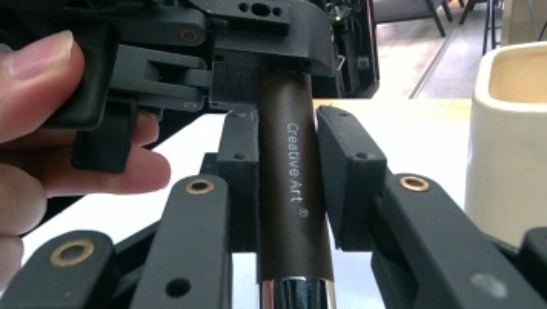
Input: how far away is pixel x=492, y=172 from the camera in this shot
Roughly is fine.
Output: Around 0.15 metres
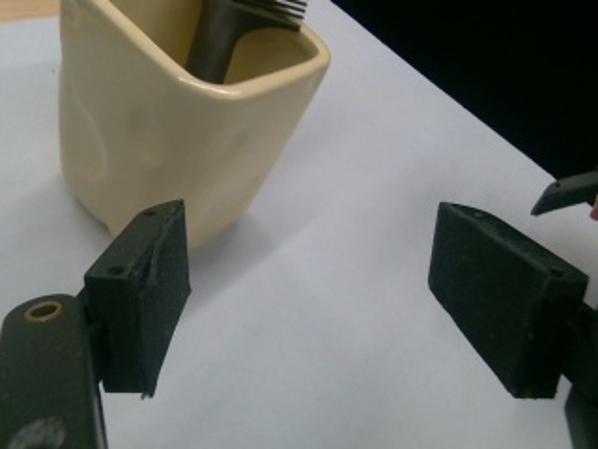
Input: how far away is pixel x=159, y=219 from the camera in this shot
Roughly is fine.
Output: Around 0.09 metres
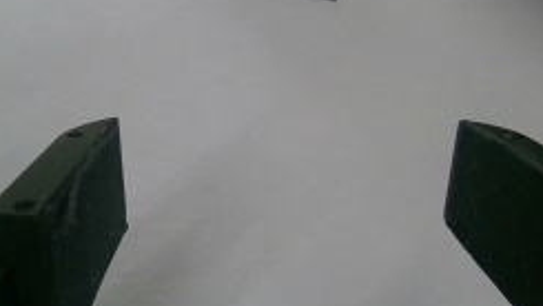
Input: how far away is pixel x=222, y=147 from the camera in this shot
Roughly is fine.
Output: Around 0.18 metres
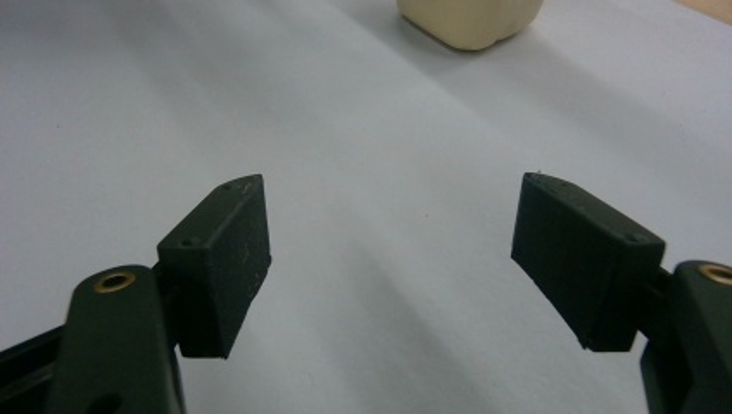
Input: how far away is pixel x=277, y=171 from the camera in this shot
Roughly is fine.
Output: Around 0.19 metres
